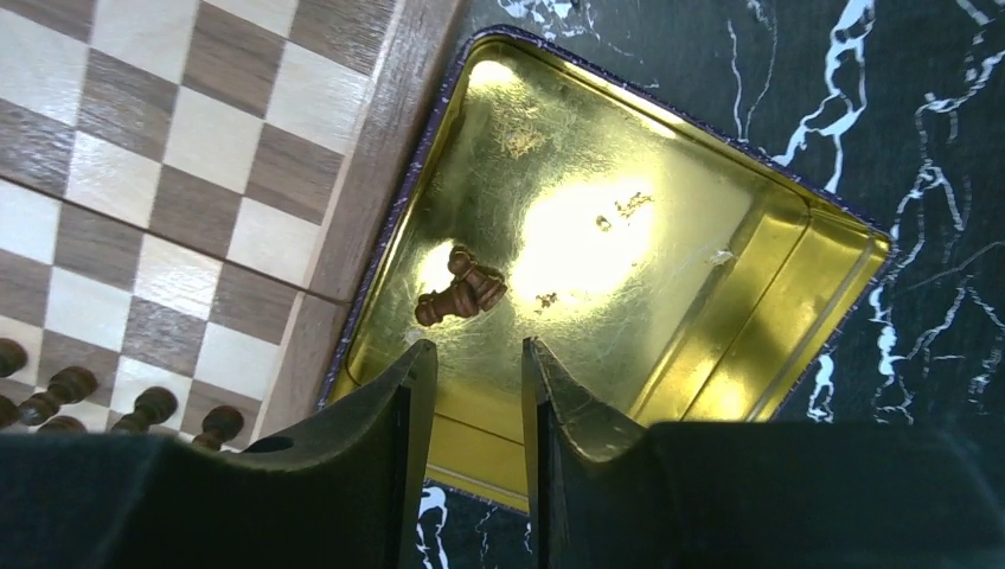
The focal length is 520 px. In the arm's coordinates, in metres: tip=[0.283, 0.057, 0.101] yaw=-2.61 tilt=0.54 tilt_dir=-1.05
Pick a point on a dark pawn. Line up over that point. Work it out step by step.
Dark pawn: at (75, 382)
Spot straight below the gripper: (481, 269)
Gap right in the image ~ -0.171 m
Gap up in the image ~ -0.041 m
Image right, in the arm's axes = (cos(yaw), sin(yaw)) = (cos(-2.61), sin(-2.61)) = (-0.862, -0.507)
Image up, in the arm's axes = (-sin(yaw), cos(yaw)) = (0.507, -0.862)
Move = gap right * image right + gap up * image up = -0.171 * (-0.862, -0.507) + (-0.041) * (0.507, -0.862) = (0.127, 0.122) m
Goal = tip + move = (0.283, 0.057) + (0.127, 0.122) = (0.410, 0.179) m
Distance to move = sqrt(0.127**2 + 0.122**2) = 0.176 m
Lined up already (within 0.02 m)? 0.176 >= 0.02, so no
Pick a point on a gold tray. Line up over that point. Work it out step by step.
Gold tray: at (689, 269)
Spot straight below the gripper: (481, 269)
Gap right in the image ~ 0.096 m
Gap up in the image ~ -0.004 m
Image right, in the arm's axes = (cos(yaw), sin(yaw)) = (cos(-2.61), sin(-2.61)) = (-0.862, -0.507)
Image up, in the arm's axes = (-sin(yaw), cos(yaw)) = (0.507, -0.862)
Move = gap right * image right + gap up * image up = 0.096 * (-0.862, -0.507) + (-0.004) * (0.507, -0.862) = (-0.085, -0.045) m
Goal = tip + move = (0.283, 0.057) + (-0.085, -0.045) = (0.198, 0.012) m
Distance to move = sqrt((-0.085)**2 + (-0.045)**2) = 0.096 m
Lined up already (within 0.02 m)? 0.096 >= 0.02, so no
